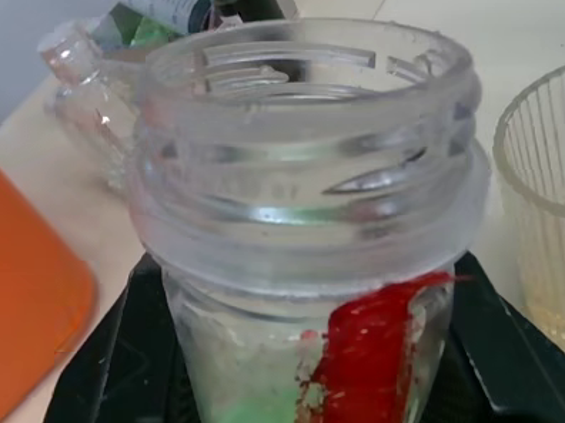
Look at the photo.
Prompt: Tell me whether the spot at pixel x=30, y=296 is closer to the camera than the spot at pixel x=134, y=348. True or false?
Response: False

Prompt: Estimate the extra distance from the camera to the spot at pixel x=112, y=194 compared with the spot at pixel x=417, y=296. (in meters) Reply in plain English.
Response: The front-to-back separation from the spot at pixel x=417, y=296 back to the spot at pixel x=112, y=194 is 0.353 meters.

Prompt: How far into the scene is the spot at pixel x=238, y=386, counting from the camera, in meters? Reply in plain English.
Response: Along the camera's viewing axis, the spot at pixel x=238, y=386 is 0.062 meters out.

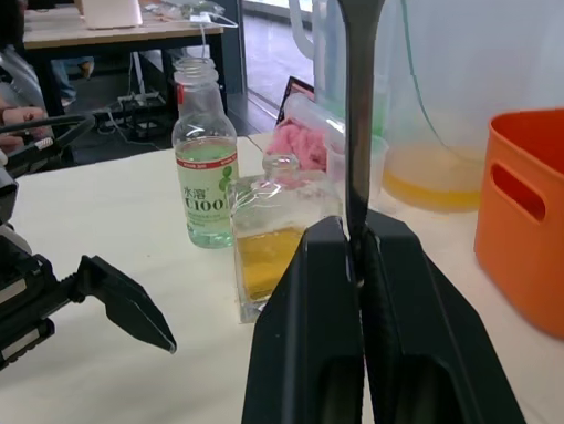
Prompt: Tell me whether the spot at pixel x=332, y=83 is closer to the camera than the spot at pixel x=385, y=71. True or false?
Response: False

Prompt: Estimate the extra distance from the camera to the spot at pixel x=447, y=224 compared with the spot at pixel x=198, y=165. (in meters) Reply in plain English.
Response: The front-to-back separation from the spot at pixel x=198, y=165 back to the spot at pixel x=447, y=224 is 0.085 meters.

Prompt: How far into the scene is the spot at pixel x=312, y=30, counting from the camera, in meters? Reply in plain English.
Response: Along the camera's viewing axis, the spot at pixel x=312, y=30 is 0.660 meters out.

